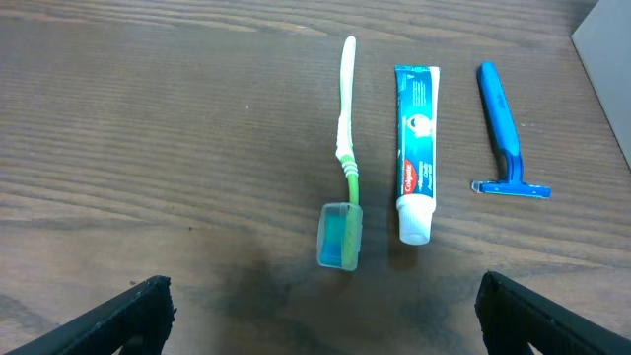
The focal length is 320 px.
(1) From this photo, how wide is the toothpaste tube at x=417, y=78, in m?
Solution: 0.022 meters
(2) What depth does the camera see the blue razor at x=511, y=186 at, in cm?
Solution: 19.3 centimeters
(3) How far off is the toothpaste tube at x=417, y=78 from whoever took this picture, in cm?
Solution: 23.3 centimeters
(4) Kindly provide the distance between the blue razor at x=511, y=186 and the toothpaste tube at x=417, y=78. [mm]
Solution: 98 millimeters
